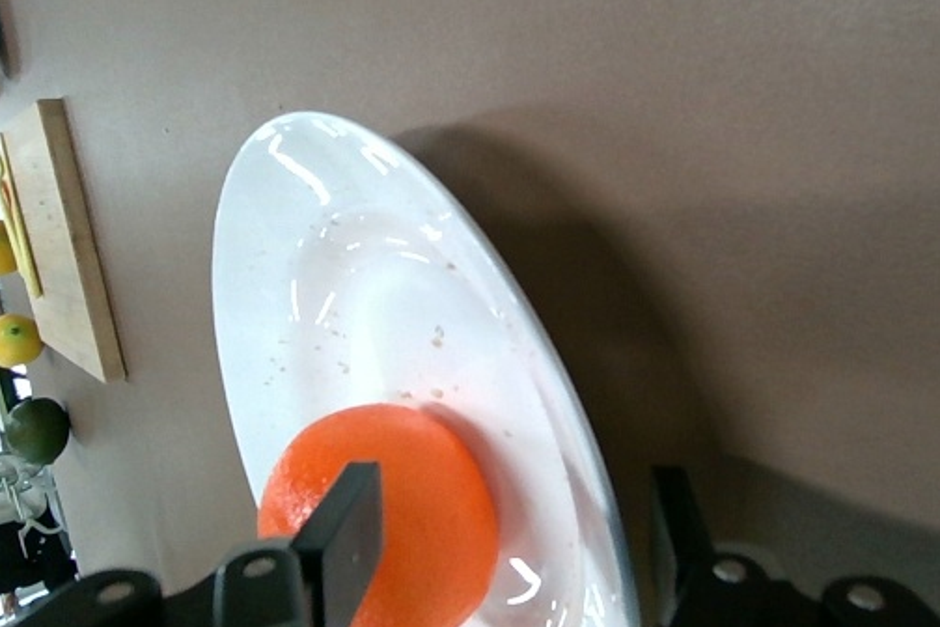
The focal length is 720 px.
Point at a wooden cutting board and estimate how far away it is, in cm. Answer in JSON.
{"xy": [73, 318], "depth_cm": 64.3}
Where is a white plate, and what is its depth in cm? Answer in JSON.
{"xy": [360, 290], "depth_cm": 25.4}
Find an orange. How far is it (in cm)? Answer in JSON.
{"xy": [435, 571], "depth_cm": 19.6}
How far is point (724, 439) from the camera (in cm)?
16.3
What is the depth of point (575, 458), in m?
0.147
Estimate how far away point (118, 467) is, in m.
0.728
